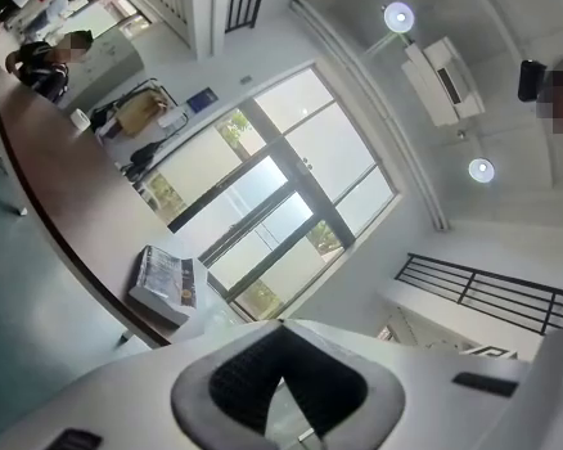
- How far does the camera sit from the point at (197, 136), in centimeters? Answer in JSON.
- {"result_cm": 295.5}
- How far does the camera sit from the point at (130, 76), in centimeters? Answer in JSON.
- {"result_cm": 221.4}
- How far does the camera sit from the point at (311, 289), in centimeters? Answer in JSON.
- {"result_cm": 351.3}
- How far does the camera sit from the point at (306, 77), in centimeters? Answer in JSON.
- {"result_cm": 346.9}
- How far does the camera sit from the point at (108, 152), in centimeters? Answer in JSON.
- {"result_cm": 224.5}
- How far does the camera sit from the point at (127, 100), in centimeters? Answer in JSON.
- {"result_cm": 193.7}
